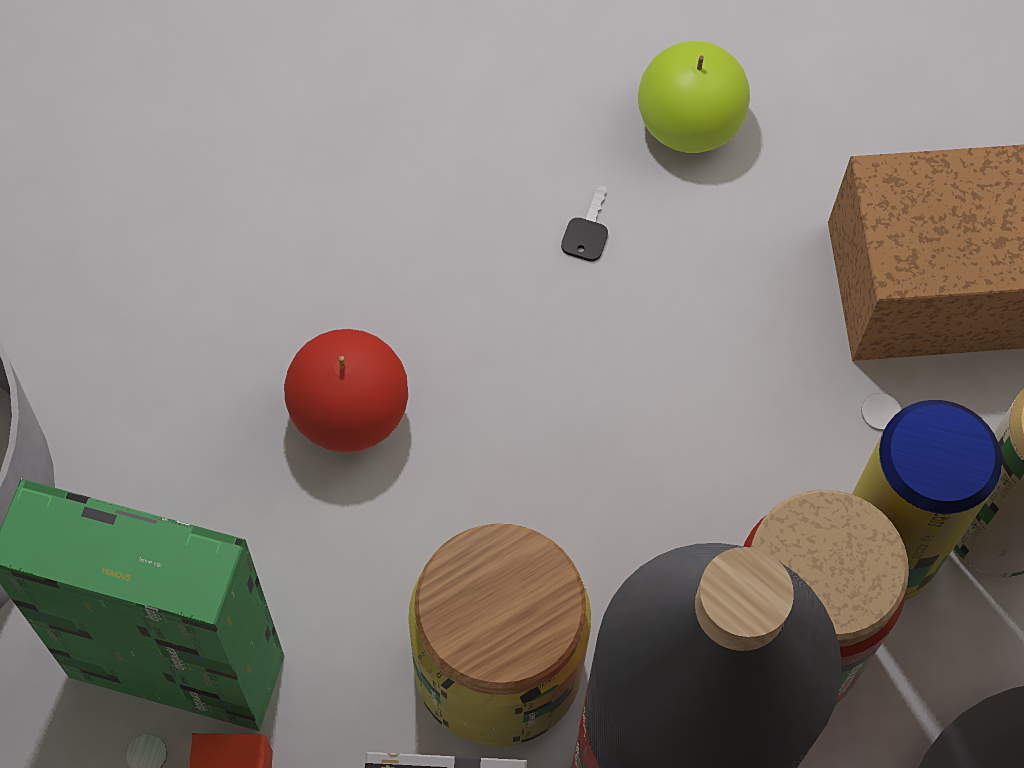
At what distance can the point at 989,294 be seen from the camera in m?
0.93

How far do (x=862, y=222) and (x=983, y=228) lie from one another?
5.9 centimetres

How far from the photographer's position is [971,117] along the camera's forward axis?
3.446 ft

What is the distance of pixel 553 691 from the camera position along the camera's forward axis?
2.747 ft

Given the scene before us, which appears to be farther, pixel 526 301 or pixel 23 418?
pixel 526 301

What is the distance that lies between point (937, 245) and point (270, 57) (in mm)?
381

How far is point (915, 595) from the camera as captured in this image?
938 mm

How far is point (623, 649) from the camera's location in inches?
26.27

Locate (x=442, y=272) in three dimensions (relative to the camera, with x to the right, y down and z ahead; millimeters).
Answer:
(-37, -59, 1006)

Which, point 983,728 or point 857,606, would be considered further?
point 983,728

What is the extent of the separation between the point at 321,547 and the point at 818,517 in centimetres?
25.9

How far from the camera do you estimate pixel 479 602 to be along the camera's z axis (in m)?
0.83

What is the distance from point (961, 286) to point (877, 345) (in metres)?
0.06

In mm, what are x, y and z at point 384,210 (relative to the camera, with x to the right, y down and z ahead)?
(-68, -93, 1021)

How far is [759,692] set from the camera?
0.64 meters

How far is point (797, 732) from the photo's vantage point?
662mm

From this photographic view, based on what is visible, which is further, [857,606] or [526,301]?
[526,301]
